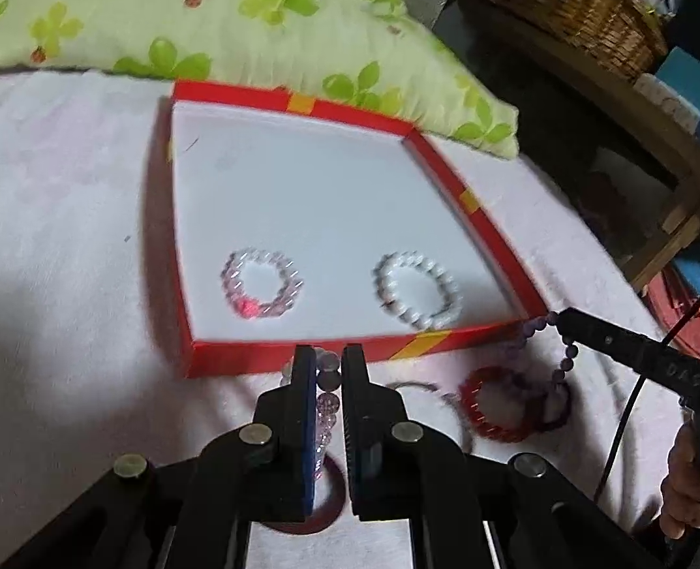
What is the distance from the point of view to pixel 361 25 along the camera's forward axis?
0.418 metres

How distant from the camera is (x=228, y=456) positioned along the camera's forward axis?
7.5 cm

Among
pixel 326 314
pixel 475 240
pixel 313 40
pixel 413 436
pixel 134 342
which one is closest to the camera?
pixel 413 436

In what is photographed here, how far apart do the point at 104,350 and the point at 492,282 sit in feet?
0.950

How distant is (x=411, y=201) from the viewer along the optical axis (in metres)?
0.355

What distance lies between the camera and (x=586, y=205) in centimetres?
87.4

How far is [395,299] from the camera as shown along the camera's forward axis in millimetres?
261

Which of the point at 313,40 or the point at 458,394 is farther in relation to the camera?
the point at 313,40

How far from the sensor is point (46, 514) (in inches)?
4.13

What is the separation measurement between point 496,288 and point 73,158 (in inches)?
13.62

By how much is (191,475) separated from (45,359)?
131 millimetres

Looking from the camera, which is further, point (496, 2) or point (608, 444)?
point (496, 2)

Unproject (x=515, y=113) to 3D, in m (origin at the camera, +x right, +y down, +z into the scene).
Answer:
(0.282, -0.279, 0.588)

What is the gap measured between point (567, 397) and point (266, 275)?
248 millimetres

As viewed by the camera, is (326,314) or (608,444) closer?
(326,314)

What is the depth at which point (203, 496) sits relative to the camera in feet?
0.208

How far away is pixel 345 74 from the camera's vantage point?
421mm

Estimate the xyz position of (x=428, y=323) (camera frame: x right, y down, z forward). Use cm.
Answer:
(5.1, 2.6, 25.6)

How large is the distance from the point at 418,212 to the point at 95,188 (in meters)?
0.261

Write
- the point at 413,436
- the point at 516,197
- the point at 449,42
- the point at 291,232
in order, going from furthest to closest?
the point at 449,42 > the point at 516,197 > the point at 291,232 > the point at 413,436

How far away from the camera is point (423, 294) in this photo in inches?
11.00

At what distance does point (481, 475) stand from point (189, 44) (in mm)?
424

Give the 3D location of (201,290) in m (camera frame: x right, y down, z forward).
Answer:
(-0.079, 0.004, 0.203)
